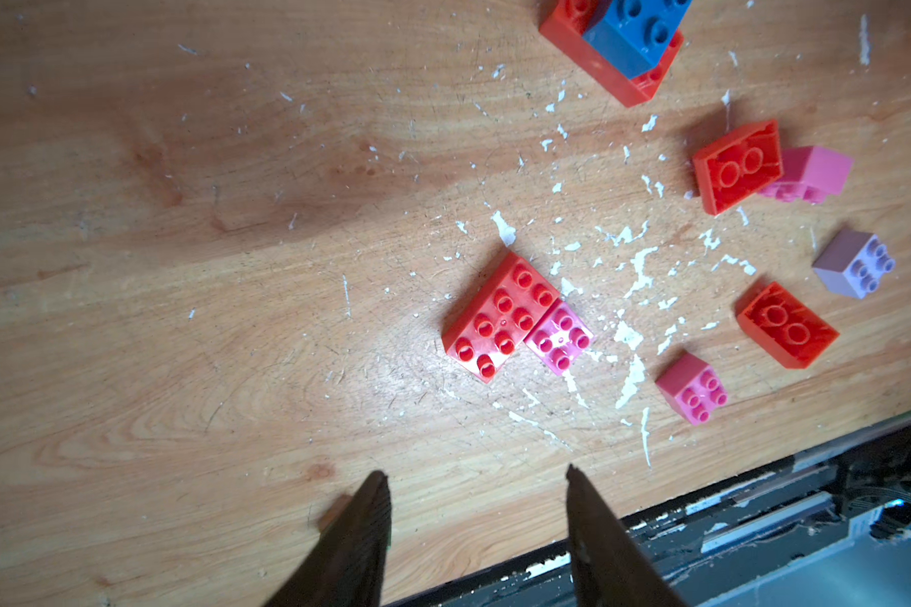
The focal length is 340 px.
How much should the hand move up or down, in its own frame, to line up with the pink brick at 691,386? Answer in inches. 2.5 inches down
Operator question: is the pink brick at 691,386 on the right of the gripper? yes
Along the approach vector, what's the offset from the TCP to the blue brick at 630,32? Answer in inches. 4.7 inches
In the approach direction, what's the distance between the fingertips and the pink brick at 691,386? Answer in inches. 4.4 inches
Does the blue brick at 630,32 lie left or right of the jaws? right
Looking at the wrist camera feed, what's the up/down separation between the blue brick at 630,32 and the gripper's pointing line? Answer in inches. 4.6 inches up
